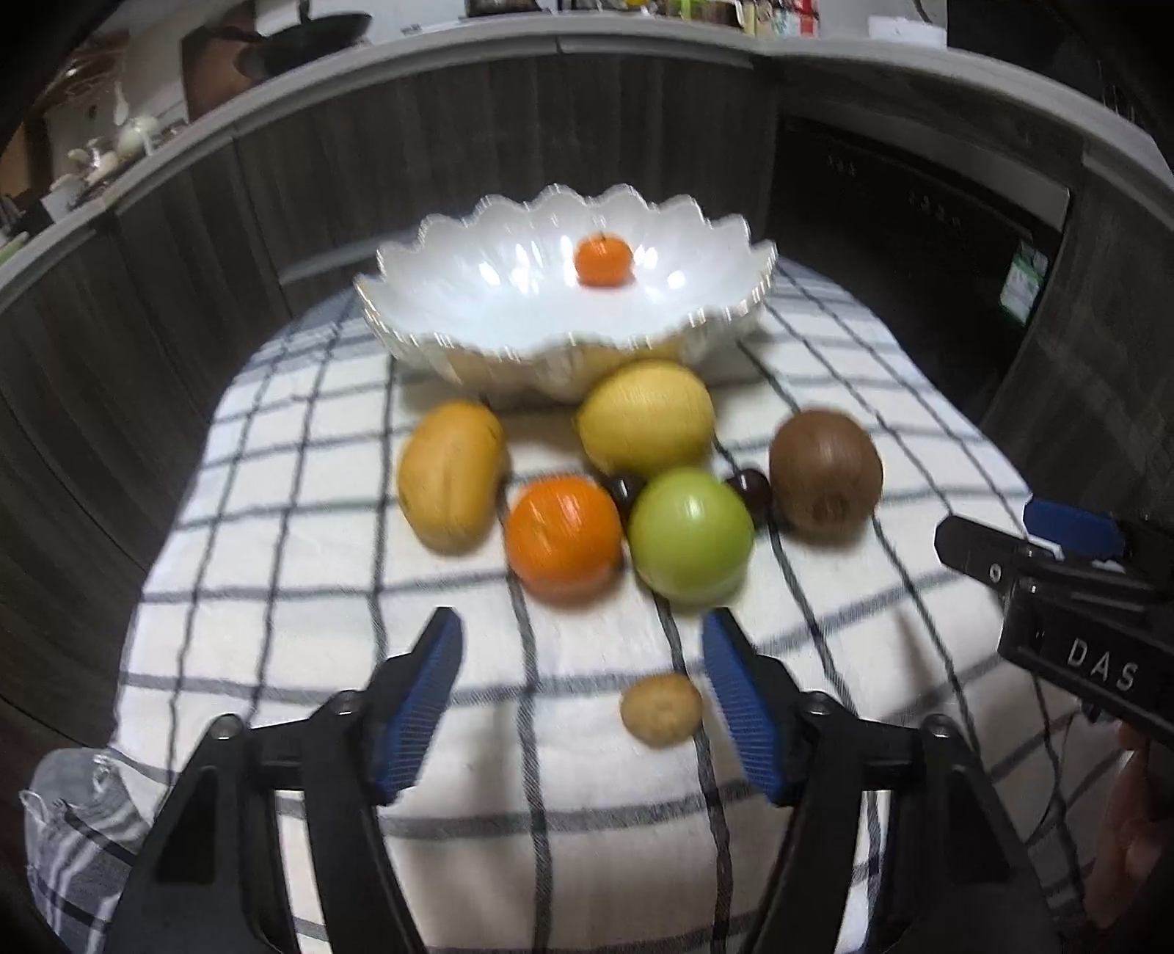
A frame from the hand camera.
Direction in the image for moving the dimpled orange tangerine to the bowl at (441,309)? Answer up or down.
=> Up
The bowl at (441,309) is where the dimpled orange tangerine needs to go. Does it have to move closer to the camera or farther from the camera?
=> Farther
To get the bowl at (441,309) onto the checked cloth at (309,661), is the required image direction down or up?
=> Down
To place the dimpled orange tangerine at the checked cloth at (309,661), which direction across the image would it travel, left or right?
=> Left
